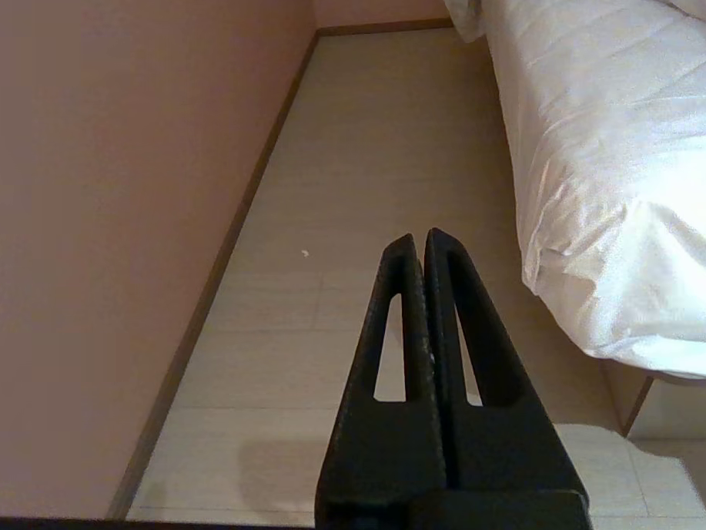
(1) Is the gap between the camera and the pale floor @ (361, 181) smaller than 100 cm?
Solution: no
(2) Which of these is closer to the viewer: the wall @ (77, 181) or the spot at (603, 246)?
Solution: the spot at (603, 246)
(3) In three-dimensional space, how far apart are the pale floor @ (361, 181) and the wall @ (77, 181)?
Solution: 80 cm
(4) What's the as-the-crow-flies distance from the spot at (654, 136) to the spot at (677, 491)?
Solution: 57 cm
